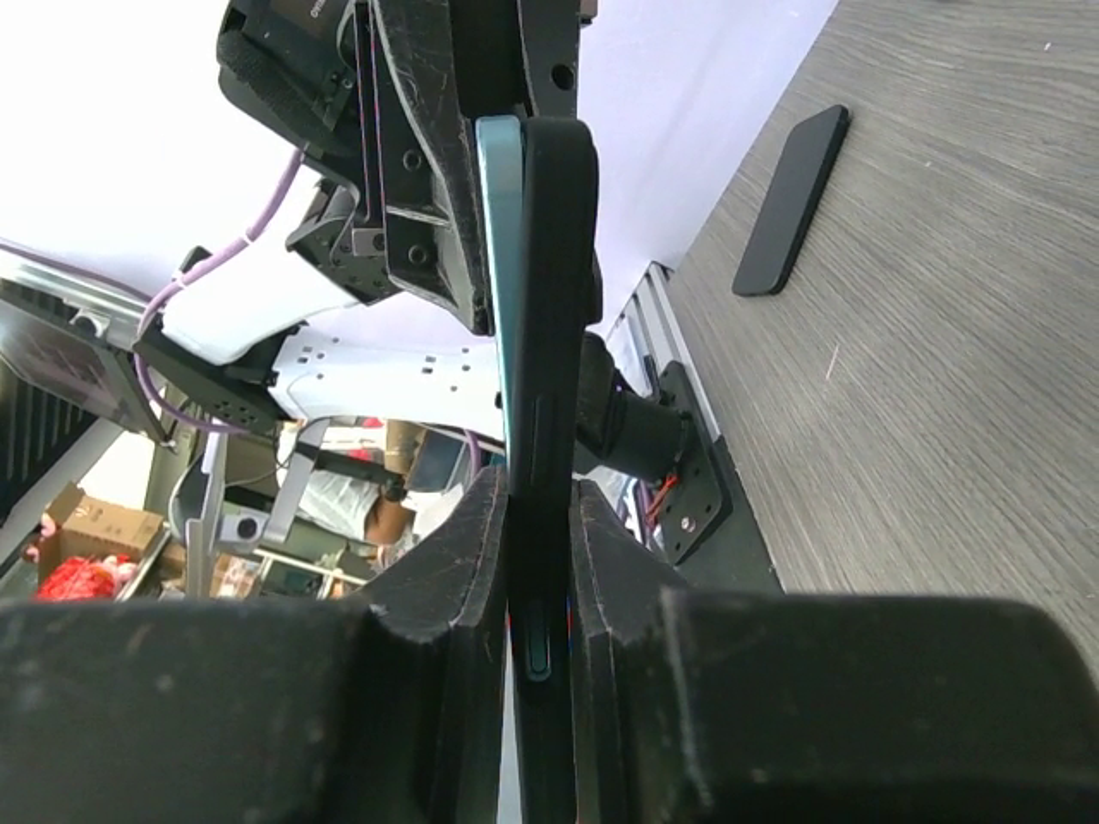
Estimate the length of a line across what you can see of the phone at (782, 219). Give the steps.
Actual size ~ 14.9 cm
Edges: (753, 295), (826, 110)
Size in pixels = sqrt((826 - 753)**2 + (295 - 110)**2) = 199 px
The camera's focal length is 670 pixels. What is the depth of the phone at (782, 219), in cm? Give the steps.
Depth = focal length * actual size / size in pixels = 670 * 14.9 / 199 = 50.2 cm
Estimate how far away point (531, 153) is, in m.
0.105
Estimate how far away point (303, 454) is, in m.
0.850
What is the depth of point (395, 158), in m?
0.212
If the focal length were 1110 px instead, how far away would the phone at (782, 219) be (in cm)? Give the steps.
Depth = focal length * actual size / size in pixels = 1110 * 14.9 / 199 = 83.1 cm
